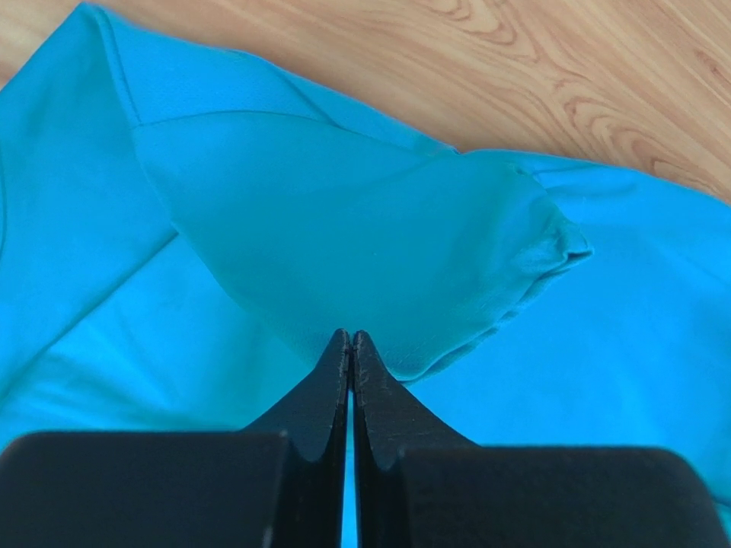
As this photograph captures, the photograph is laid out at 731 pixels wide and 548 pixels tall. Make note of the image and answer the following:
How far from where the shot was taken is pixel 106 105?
210 mm

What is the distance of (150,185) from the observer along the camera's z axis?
223 mm

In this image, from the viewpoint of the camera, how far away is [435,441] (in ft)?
0.27

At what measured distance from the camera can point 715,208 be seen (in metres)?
0.32

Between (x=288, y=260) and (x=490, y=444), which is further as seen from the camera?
(x=490, y=444)

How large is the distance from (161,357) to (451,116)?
194mm

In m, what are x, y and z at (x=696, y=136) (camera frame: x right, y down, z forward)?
(0.213, -0.088, 0.321)

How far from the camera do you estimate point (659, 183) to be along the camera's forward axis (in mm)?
303

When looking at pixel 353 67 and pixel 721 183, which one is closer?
pixel 353 67

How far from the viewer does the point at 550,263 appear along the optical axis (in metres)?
0.26

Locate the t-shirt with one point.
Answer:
(352, 228)

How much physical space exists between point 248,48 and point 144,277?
117 millimetres

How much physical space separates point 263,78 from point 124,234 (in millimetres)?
95

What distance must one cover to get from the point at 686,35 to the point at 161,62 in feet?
0.98

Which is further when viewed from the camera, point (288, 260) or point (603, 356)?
point (603, 356)

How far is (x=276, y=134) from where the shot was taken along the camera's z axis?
0.22m

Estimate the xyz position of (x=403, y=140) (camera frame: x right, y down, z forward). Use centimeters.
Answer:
(1.9, -6.7, 24.8)

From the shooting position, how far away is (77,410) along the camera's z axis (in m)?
0.23
